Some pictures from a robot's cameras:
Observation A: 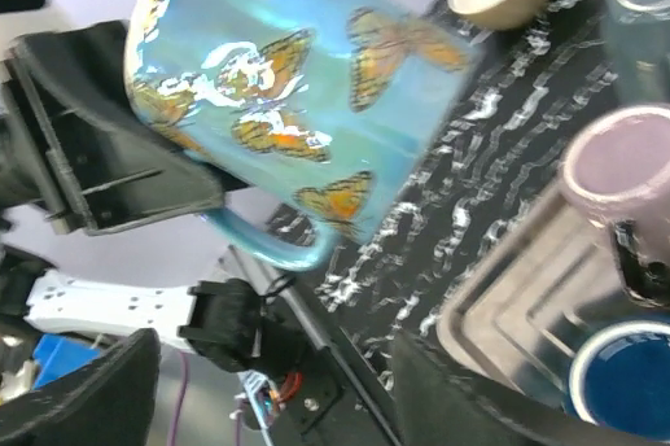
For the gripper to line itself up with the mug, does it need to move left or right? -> right
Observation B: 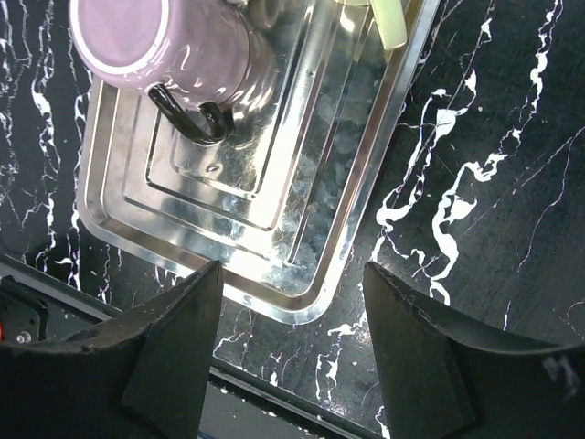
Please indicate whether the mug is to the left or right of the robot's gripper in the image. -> left
